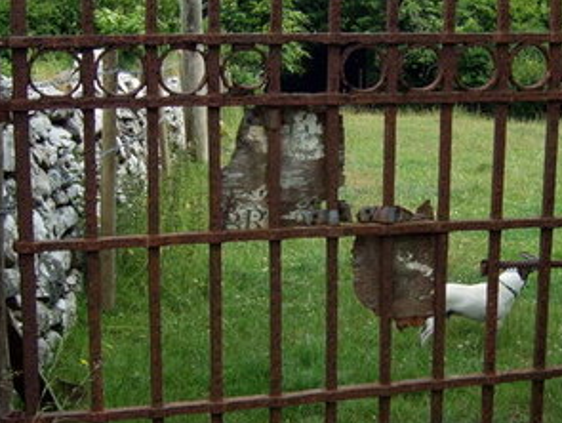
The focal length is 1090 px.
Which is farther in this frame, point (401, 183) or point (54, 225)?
point (401, 183)

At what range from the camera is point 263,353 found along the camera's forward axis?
243 inches

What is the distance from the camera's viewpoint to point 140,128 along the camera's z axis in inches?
467

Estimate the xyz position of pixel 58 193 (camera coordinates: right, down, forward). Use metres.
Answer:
(-1.53, -0.12, 7.61)

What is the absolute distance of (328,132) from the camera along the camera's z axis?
347 cm

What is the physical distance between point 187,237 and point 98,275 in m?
0.29

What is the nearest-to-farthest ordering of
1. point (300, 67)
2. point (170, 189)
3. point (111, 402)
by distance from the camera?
point (111, 402) < point (170, 189) < point (300, 67)

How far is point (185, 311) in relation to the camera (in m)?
6.98

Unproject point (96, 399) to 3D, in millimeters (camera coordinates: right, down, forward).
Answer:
(-569, 580, 3406)

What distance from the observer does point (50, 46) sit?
3.23 meters

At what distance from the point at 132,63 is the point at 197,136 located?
22.4ft

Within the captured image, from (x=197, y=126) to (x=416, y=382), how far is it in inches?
348

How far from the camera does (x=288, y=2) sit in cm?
2635

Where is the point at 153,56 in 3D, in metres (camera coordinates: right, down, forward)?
(-0.38, -0.46, 3.27)

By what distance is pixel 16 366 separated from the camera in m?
4.81

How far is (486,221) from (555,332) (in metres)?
3.28

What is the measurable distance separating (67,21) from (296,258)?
707cm

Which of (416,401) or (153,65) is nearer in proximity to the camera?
(153,65)

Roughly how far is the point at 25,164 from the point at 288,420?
8.69 feet

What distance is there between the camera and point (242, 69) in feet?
51.8

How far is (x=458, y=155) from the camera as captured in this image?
14.2 metres

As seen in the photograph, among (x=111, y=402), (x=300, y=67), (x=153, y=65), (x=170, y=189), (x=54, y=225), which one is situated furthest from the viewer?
(x=300, y=67)

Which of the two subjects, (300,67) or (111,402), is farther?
(300,67)
